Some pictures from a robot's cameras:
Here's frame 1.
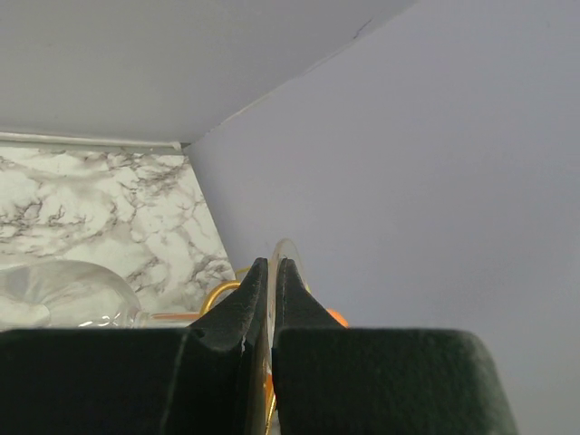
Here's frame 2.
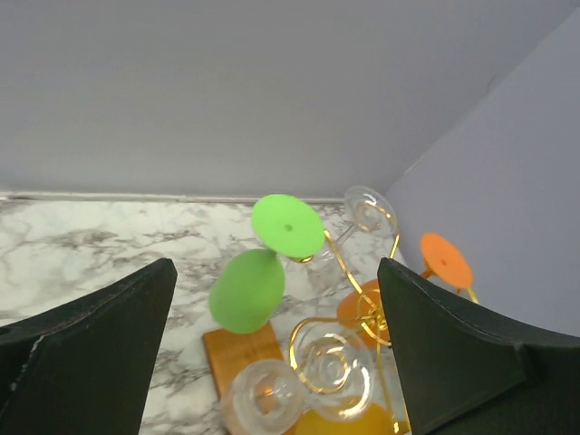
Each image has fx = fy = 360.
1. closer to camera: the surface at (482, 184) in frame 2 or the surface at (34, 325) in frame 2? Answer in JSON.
{"result": "surface at (34, 325) in frame 2"}
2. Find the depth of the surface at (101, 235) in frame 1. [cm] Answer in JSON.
{"result_cm": 49.9}
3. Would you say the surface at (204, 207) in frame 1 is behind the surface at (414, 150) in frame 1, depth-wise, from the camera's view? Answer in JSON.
{"result": true}
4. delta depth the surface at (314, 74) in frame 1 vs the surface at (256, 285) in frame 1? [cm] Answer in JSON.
{"result_cm": 52.0}
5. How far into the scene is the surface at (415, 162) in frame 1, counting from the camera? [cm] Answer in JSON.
{"result_cm": 57.9}
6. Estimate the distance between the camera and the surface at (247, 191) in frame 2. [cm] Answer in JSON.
{"result_cm": 79.6}
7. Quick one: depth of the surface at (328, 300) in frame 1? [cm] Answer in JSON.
{"result_cm": 68.3}
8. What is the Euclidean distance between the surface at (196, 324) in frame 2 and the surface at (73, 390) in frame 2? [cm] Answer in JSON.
{"result_cm": 53.0}
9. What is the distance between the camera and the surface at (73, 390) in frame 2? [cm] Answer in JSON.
{"result_cm": 8.1}
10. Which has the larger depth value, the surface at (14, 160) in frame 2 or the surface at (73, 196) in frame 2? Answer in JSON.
{"result": "surface at (73, 196) in frame 2"}
